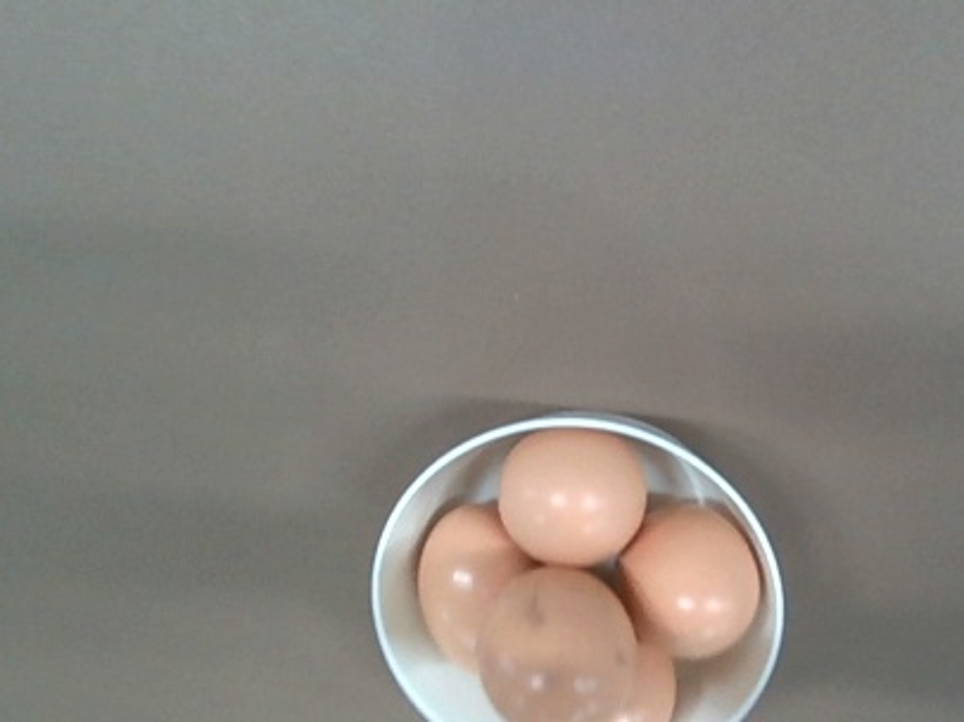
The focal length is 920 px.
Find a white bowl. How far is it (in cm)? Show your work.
Location: (718, 689)
Endpoints: (373, 599), (782, 599)
Apparent size = 782 - 373 = 409 px
Real size ≈ 11.9 cm
Distance from the camera = focal length × real size / apparent size = 920 × 11.9 / 409 = 26.8 cm
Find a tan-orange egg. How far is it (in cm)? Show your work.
Location: (692, 583)
Endpoints: (667, 510), (715, 654)
Apparent size = √((715 - 667)² + (654 - 510)²) = 152 px
Real size ≈ 4.3 cm
Distance from the camera = focal length × real size / apparent size = 920 × 4.3 / 152 = 26.0 cm
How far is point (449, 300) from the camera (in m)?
0.28
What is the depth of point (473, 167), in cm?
26.2
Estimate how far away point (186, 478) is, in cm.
30.6
